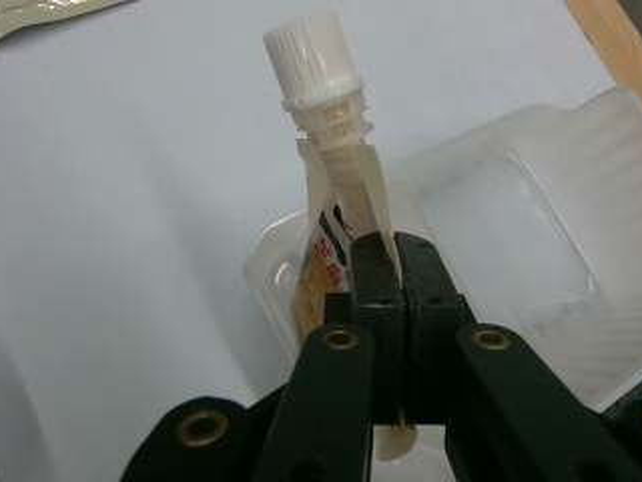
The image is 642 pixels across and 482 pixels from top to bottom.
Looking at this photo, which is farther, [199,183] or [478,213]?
[478,213]

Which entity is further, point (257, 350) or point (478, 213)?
point (478, 213)

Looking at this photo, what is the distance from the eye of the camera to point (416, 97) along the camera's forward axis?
31.4 cm

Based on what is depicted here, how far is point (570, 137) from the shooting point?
271 millimetres

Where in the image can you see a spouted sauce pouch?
[334, 169]

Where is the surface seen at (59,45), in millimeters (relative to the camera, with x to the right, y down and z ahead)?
(-163, -122, 281)

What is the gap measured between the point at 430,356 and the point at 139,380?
0.206m

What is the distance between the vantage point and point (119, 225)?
258 mm

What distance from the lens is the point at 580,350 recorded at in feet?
0.904

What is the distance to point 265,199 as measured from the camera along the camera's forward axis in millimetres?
276

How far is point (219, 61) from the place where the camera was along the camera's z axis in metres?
0.296

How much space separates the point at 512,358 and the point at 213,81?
0.277 metres

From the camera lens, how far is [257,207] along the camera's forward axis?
27.4cm

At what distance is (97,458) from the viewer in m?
0.227

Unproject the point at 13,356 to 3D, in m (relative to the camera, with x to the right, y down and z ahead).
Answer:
(-0.157, 0.059, 0.233)

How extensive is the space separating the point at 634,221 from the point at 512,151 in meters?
0.093

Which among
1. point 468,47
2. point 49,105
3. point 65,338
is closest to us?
point 65,338

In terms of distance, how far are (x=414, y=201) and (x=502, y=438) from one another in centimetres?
24.8
